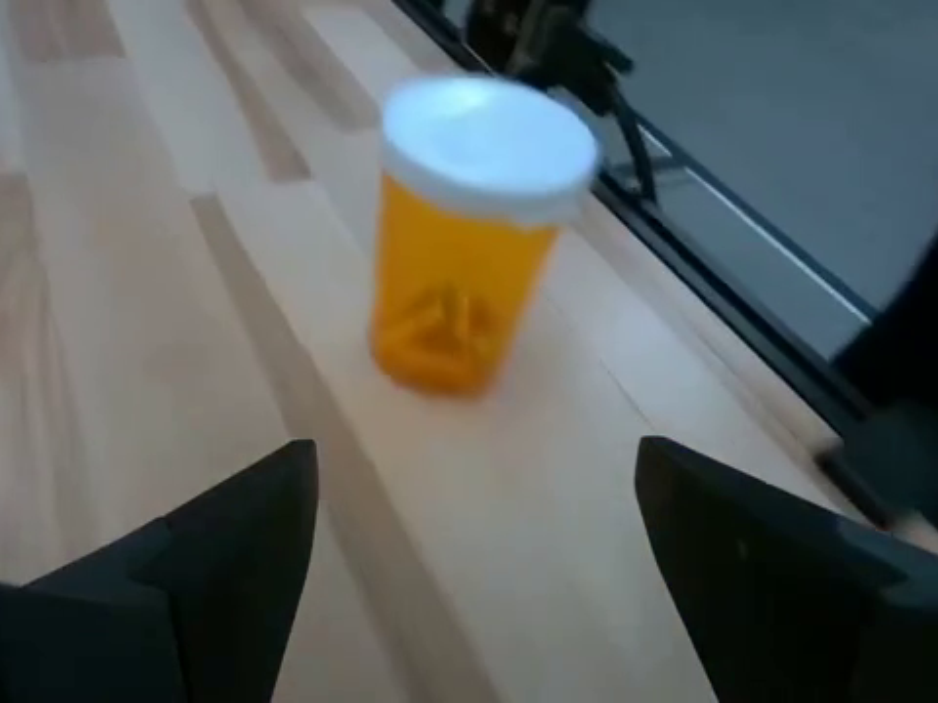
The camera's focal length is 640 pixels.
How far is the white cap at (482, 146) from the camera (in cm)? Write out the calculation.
Real size ≈ 4.8 cm
Edges: (384, 130), (596, 165)
Size in the image = √((596 − 384)² + (165 − 130)²) = 215 px
Distance = focal length × real size / size in the image = 640 × 4.8 / 215 = 14.3 cm
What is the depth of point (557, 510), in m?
0.16
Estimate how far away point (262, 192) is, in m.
0.23
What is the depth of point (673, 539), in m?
0.09
